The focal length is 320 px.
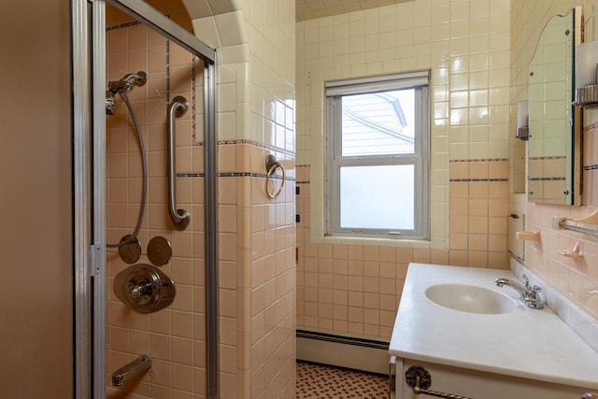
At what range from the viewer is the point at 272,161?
55.7 inches

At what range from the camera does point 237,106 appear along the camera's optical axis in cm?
127

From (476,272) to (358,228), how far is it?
33.8 inches

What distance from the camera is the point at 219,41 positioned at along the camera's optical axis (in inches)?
50.8

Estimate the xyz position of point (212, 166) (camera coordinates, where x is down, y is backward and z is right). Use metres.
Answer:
(-0.13, -1.30, -0.35)

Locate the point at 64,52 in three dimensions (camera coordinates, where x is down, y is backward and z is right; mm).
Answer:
(-329, -720, -527)

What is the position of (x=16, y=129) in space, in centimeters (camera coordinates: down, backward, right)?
(-14, -64, -56)

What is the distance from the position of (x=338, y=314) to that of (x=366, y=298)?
252 mm

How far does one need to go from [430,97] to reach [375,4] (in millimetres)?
765

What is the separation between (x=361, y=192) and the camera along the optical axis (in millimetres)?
2508

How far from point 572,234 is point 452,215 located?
1022 millimetres

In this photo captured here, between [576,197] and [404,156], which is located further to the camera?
[404,156]

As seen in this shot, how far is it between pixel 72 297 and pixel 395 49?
235cm

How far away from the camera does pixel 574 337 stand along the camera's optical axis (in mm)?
1074

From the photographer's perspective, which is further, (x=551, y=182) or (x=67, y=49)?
(x=551, y=182)

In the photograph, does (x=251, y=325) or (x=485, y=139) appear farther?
(x=485, y=139)

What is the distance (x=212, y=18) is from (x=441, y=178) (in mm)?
1714

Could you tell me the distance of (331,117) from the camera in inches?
100

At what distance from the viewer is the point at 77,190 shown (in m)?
0.74

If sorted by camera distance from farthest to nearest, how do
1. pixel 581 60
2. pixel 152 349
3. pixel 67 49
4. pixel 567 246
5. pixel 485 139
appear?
1. pixel 485 139
2. pixel 152 349
3. pixel 567 246
4. pixel 581 60
5. pixel 67 49

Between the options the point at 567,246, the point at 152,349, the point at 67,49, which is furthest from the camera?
the point at 152,349

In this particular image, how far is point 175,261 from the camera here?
4.52 ft

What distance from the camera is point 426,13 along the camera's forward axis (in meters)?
2.20
